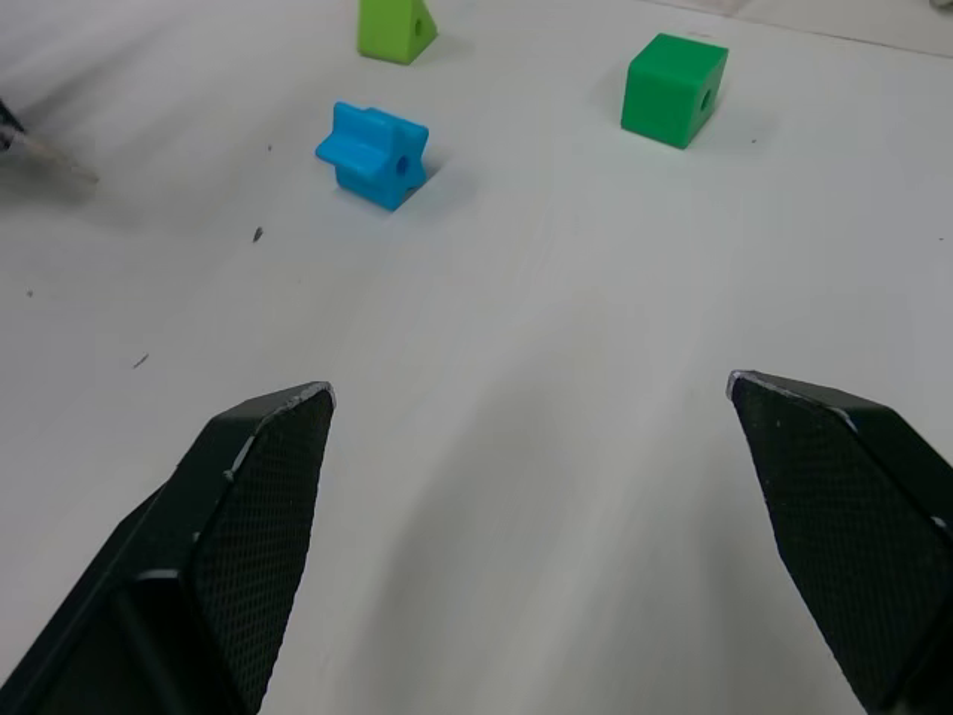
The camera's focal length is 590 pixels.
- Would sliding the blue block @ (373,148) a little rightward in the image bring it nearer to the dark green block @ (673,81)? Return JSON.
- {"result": "yes"}
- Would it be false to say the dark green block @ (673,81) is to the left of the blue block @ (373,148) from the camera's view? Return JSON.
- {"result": "yes"}
